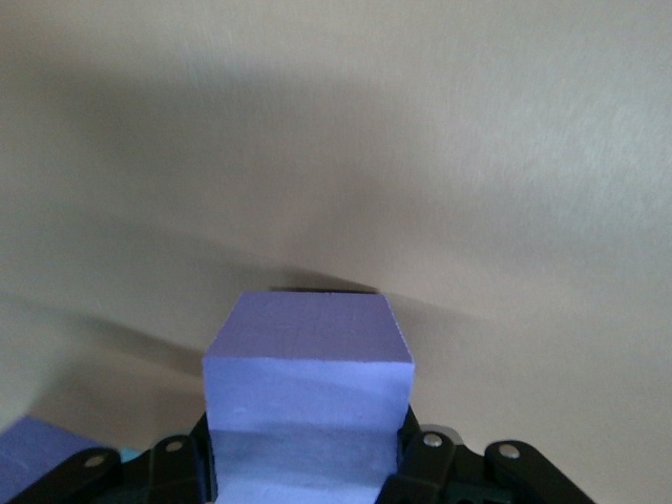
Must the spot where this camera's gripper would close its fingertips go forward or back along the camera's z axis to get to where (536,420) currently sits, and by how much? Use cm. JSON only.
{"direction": "forward", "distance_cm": 2.1}

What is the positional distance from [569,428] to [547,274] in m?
0.08

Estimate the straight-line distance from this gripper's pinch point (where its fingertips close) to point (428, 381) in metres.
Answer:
0.06

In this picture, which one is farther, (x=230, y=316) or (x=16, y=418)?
(x=16, y=418)

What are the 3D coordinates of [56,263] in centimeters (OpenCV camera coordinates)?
(-13.6, 0.5, 19.4)

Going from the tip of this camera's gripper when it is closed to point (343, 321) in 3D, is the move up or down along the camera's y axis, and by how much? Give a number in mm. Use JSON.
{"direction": "up", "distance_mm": 36}

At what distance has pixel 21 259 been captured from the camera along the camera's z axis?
19.6cm

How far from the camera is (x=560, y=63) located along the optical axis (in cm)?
14.3

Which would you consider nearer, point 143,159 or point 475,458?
point 475,458

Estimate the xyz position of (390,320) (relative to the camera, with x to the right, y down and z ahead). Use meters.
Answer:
(0.018, 0.024, 0.146)

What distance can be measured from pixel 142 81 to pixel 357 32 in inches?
3.49

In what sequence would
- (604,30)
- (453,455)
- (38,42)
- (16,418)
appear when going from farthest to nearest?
(16,418) → (38,42) → (604,30) → (453,455)

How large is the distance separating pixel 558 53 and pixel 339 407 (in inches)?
5.56

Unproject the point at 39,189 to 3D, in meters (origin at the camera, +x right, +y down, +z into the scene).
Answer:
(-0.137, -0.029, 0.184)

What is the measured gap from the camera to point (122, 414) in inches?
8.50

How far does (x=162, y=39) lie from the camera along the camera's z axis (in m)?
0.16

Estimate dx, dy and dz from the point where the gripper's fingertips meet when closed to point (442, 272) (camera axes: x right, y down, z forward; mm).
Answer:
(54, -52, 7)

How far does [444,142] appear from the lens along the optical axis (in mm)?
156

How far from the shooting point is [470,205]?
0.16 metres

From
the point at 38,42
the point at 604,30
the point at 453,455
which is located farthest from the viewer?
the point at 38,42

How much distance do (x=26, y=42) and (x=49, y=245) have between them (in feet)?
0.28

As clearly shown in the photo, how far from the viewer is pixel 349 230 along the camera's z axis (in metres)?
0.17

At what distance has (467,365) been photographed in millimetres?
181

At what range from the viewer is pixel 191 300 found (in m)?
0.19

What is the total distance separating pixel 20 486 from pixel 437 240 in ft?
0.74

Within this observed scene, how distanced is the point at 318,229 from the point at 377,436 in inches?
3.35

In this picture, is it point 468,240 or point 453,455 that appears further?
point 468,240
